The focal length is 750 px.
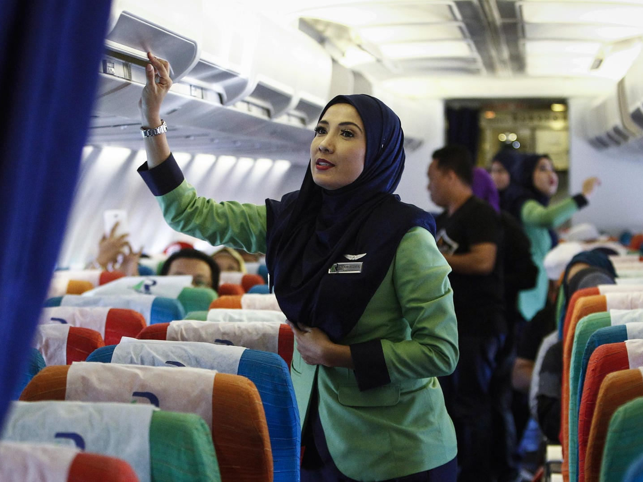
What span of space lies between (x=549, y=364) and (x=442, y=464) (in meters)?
1.91

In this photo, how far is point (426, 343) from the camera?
1.74 m

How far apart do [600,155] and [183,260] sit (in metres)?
10.9

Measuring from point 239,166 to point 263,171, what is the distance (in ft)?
1.08

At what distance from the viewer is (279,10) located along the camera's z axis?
6358 mm

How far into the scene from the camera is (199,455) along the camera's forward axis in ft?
4.42

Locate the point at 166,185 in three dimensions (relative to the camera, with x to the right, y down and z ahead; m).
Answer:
(-0.40, -0.14, 1.94)

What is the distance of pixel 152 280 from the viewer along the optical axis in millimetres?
4244

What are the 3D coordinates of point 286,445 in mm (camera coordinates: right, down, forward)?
(-86, 502, 1849)

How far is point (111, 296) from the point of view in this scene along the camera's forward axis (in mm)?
3478

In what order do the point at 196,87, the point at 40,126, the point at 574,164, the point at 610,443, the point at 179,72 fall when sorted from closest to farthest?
1. the point at 40,126
2. the point at 610,443
3. the point at 179,72
4. the point at 196,87
5. the point at 574,164

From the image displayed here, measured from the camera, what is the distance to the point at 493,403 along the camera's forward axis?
14.5ft

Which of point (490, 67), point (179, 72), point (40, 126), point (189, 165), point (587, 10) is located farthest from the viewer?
point (490, 67)

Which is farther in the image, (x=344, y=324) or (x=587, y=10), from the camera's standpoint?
(x=587, y=10)

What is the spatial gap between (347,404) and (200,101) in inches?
117

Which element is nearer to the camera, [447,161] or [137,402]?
[137,402]

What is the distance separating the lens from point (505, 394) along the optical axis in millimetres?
4455

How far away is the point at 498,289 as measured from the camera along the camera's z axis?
4127mm

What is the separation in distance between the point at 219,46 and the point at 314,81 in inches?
88.0

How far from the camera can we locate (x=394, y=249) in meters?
1.76

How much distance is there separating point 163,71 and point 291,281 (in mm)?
662

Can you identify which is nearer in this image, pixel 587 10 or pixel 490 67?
pixel 587 10

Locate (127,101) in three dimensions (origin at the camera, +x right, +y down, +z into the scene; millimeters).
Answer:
(-996, -718, 3885)
